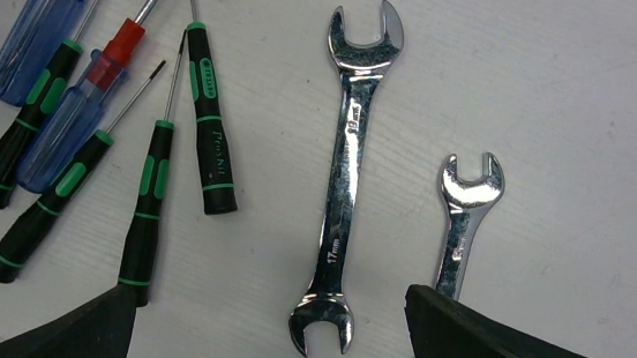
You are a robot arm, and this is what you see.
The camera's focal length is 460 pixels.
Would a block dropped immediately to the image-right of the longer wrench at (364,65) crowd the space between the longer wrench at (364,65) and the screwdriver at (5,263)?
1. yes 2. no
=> 2.
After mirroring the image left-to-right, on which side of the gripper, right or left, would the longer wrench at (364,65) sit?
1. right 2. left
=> 2.
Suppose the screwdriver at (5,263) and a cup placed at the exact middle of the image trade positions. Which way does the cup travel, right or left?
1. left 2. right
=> 1.
